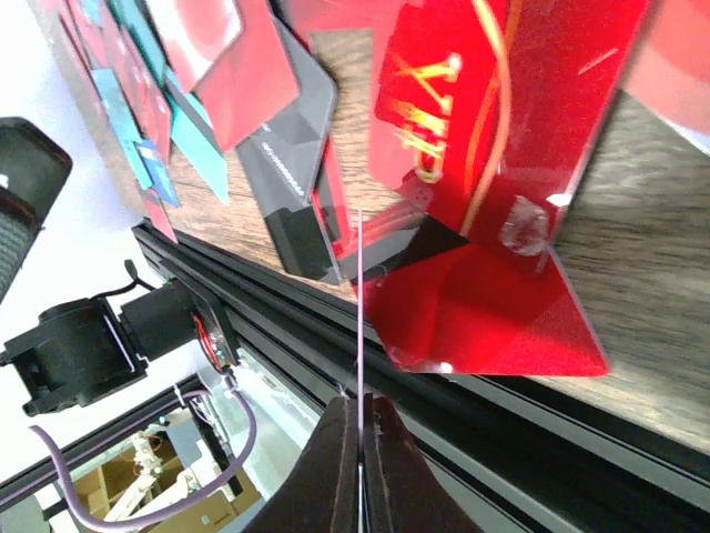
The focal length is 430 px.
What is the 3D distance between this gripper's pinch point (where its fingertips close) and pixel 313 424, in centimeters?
19.4

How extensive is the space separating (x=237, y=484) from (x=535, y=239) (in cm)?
144.1

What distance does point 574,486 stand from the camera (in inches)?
5.05

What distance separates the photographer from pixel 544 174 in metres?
0.08

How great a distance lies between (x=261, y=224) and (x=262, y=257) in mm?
25

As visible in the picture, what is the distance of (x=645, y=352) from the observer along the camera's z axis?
8.1 cm

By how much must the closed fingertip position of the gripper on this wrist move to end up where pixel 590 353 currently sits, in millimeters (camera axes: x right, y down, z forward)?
(48, -16, -5)

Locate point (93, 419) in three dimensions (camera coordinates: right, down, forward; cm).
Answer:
(-41.1, 24.2, 68.0)

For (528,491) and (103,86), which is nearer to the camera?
(528,491)

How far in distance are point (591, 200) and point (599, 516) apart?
0.09 meters

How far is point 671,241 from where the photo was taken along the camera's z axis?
0.227 feet

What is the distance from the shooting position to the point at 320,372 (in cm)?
24.1

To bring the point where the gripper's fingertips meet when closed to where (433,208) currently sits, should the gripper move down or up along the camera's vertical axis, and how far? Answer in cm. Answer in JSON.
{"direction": "up", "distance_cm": 4.9}

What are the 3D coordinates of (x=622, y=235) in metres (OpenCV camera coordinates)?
(0.047, -0.005, 0.075)

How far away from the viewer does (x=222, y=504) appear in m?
3.82

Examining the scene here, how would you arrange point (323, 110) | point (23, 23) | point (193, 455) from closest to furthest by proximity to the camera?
1. point (323, 110)
2. point (23, 23)
3. point (193, 455)

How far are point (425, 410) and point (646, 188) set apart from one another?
0.12 metres

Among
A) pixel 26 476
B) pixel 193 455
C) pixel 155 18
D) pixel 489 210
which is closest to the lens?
pixel 489 210

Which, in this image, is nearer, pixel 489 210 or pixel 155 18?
pixel 489 210

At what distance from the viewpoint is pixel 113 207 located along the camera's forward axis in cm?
65.6

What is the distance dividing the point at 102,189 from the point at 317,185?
619 millimetres

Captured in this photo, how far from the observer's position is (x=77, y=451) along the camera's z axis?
0.66 metres

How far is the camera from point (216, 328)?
0.37 meters

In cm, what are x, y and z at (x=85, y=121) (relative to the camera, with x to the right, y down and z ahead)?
(-34.6, -18.8, 55.5)

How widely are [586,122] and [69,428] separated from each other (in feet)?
2.64

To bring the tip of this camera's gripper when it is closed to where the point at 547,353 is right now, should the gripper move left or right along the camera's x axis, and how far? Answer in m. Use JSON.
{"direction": "right", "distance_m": 0.043}
